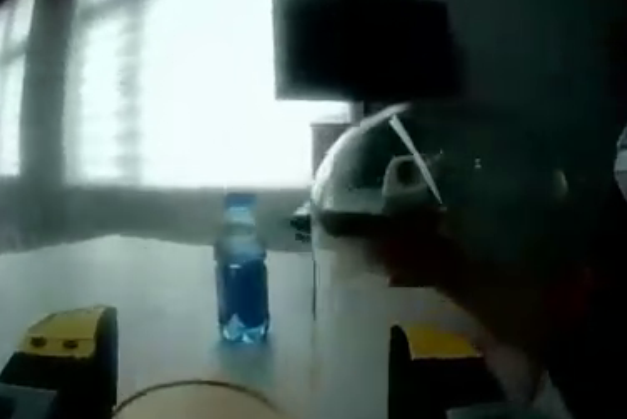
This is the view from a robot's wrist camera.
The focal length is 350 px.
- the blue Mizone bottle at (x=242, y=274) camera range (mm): 441
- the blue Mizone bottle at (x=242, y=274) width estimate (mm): 66
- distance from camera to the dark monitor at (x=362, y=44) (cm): 102
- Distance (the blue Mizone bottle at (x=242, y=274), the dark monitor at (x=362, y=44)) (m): 0.85
